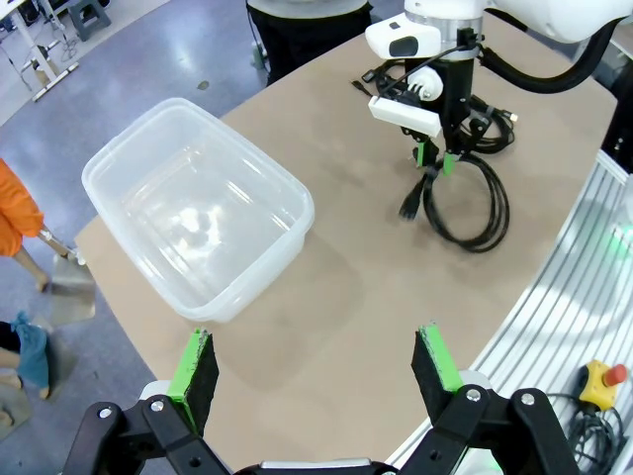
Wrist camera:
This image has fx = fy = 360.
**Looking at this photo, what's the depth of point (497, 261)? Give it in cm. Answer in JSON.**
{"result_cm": 49.6}

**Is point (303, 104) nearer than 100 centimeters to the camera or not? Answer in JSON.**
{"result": true}

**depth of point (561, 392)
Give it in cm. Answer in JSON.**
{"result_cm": 52.8}

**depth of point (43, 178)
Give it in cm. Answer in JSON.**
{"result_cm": 181.1}

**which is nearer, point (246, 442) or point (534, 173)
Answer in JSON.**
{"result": "point (246, 442)"}

